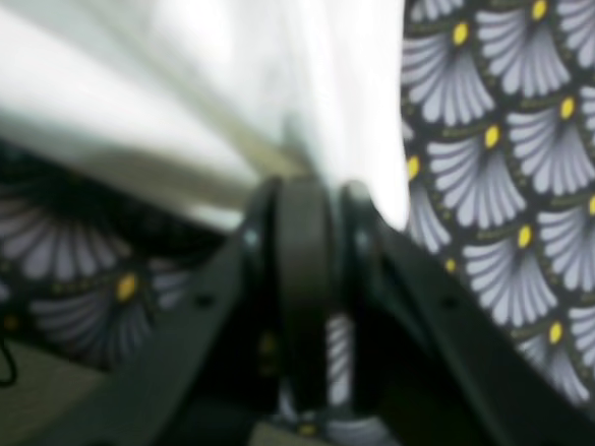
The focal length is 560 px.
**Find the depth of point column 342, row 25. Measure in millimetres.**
131 mm.

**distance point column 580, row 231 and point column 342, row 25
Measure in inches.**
4 in.

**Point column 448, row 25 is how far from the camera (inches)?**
6 in.

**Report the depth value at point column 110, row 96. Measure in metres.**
0.12 m.

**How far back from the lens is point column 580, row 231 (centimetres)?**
16 cm.

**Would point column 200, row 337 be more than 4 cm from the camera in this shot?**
Yes.

